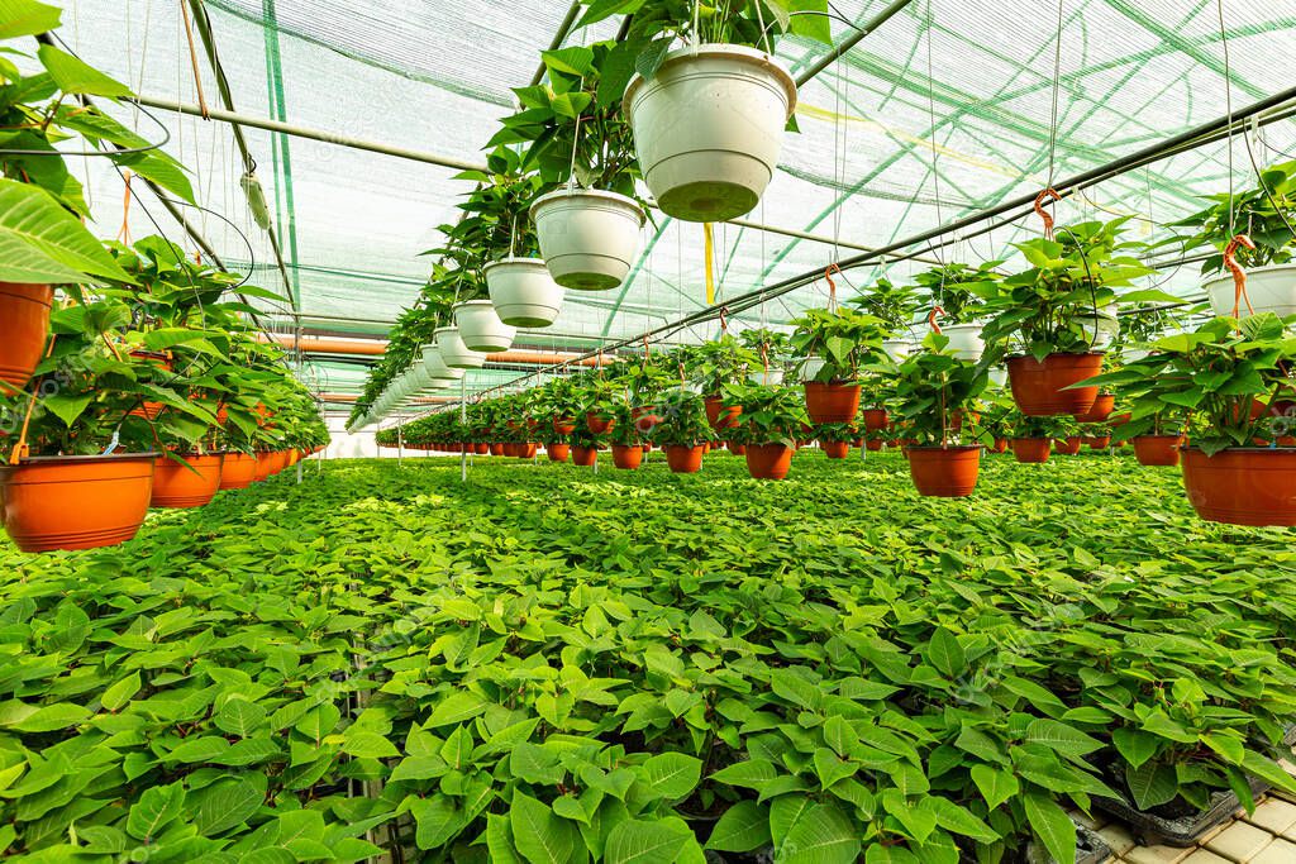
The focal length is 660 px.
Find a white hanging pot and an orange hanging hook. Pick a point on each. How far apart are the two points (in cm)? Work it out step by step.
White hanging pot: pixel (710, 128), depth: about 100.6 cm
Orange hanging hook: pixel (1238, 273), depth: about 138.8 cm
Gap in the image plane: about 115.7 cm
Depth gap = 138.8 - 100.6 = 38.2 cm
Straight-line distance = sqrt(gap in the image plane^2 + depth gap^2) = sqrt(115.7^2 + 38.2^2) = 121.8 cm
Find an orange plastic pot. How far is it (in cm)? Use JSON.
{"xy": [1054, 382], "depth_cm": 163.5}
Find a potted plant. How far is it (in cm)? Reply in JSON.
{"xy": [1061, 313], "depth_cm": 158.9}
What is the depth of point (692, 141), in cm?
101.9
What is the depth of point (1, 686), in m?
1.000
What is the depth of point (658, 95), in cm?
103.9
